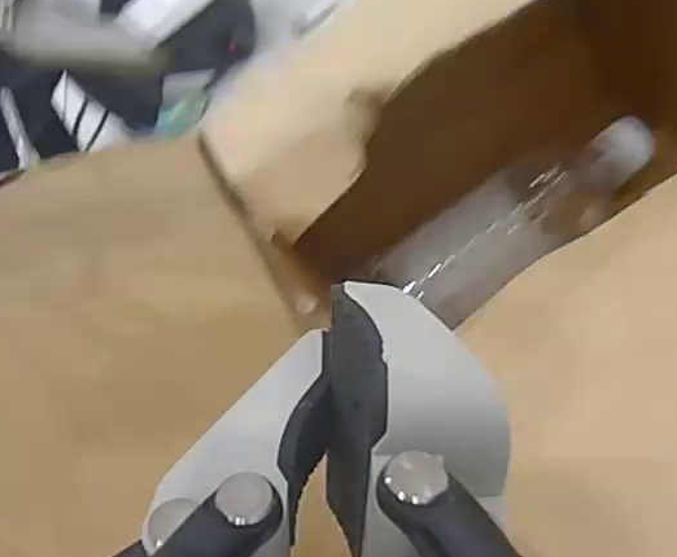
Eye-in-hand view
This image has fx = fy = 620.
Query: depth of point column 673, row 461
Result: It's roughly 5.3 inches from the lens.
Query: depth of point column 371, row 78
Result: It's roughly 10.7 inches from the lens.
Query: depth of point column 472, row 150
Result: It's roughly 14.6 inches from the lens.
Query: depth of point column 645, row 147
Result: It's roughly 13.9 inches from the lens.
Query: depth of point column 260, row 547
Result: It's roughly 3.0 inches from the lens.
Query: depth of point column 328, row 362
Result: It's roughly 4.5 inches from the lens.
